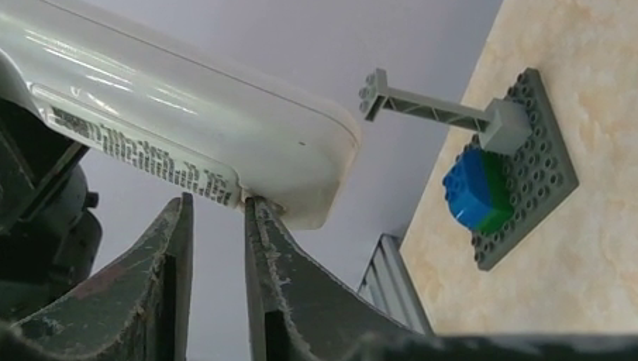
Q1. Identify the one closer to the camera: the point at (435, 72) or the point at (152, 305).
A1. the point at (152, 305)

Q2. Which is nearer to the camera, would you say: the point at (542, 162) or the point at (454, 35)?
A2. the point at (542, 162)

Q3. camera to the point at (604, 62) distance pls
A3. 46.5 cm

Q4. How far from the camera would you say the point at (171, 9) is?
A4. 64.3 cm

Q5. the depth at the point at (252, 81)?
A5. 13.6 cm

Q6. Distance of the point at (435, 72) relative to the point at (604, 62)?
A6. 26.1 cm

